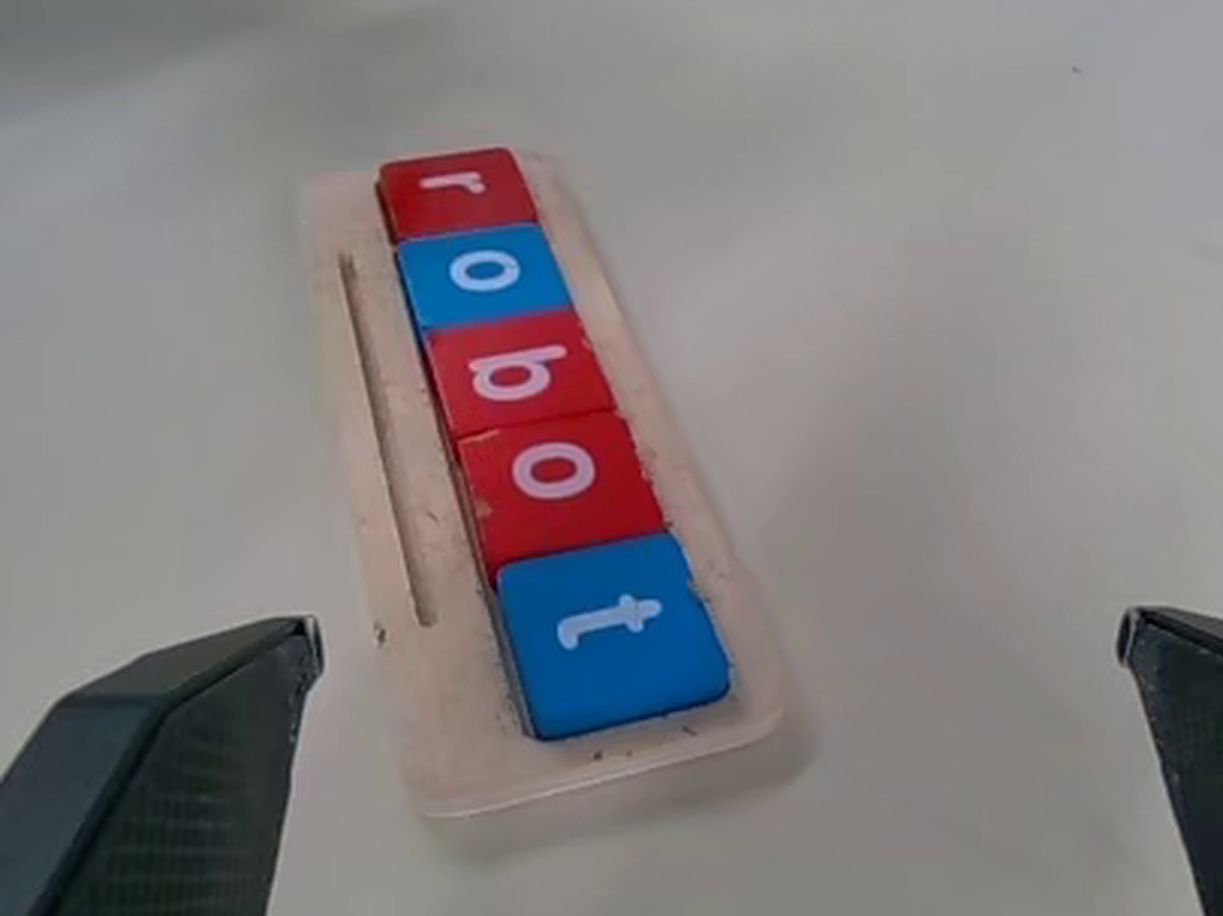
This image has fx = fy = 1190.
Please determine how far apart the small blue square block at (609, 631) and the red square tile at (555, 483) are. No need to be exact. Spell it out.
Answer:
Thirty-three millimetres.
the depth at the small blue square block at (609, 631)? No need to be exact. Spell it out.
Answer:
One hundred ninety-two millimetres.
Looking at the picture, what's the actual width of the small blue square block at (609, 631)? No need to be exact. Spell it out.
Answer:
Thirty-two millimetres.
